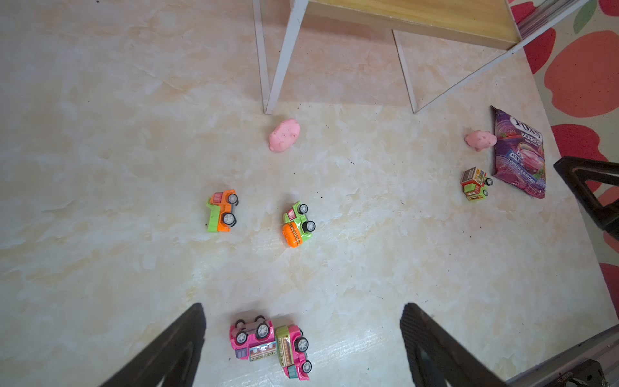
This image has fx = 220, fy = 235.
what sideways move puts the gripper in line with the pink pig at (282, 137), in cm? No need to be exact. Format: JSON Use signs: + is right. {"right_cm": -3}
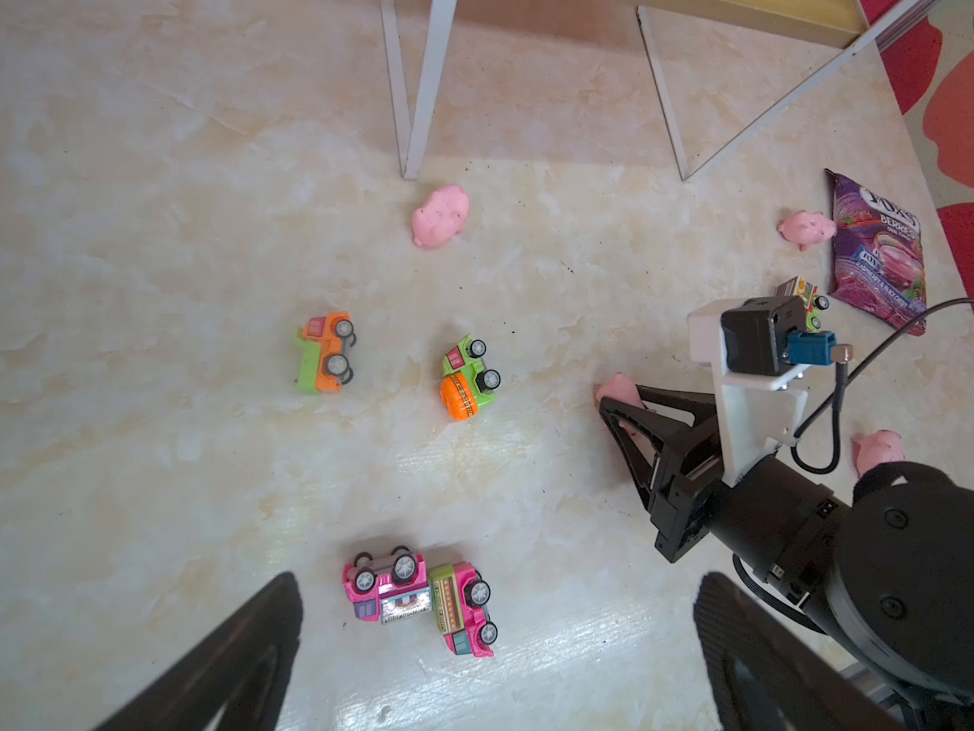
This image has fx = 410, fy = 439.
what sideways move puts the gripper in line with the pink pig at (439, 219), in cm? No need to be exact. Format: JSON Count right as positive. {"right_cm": -4}
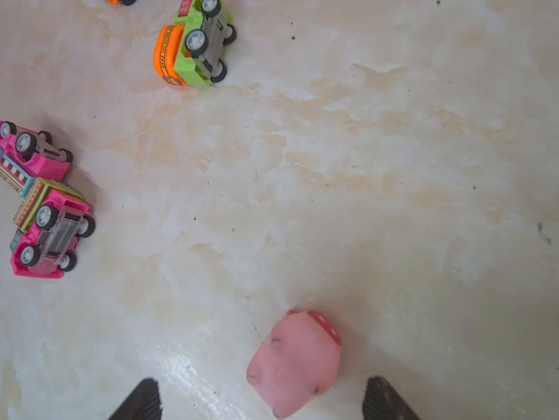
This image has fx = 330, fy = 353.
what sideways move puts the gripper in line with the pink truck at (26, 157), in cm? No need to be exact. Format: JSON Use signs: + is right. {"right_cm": -14}
